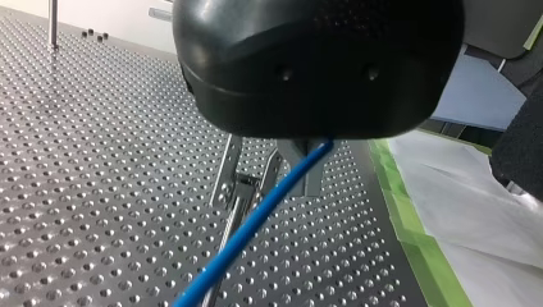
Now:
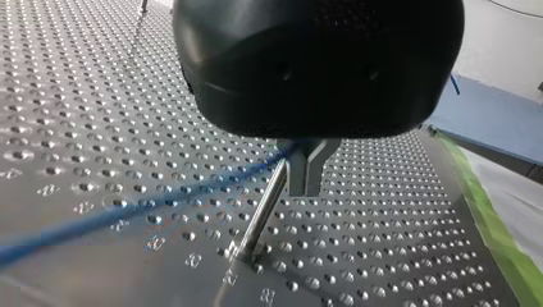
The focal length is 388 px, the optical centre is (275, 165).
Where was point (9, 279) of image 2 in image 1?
out of view
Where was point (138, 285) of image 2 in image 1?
out of view
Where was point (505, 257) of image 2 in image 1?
[413, 247]
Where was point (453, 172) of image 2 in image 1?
[373, 159]
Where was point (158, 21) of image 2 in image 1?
[70, 53]
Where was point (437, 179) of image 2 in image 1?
[358, 175]
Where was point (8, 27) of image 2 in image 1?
out of view
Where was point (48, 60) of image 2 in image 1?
out of view
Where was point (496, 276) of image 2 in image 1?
[404, 272]
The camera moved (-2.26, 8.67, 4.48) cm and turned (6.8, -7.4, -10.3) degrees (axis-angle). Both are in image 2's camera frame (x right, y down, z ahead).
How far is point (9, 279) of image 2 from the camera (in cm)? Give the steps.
Same point in image 1: out of view, so can't triangulate
Depth by eye ~ 14.3 cm
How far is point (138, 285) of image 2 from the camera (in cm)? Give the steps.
Same point in image 1: out of view, so can't triangulate
Depth by eye ~ 16.4 cm
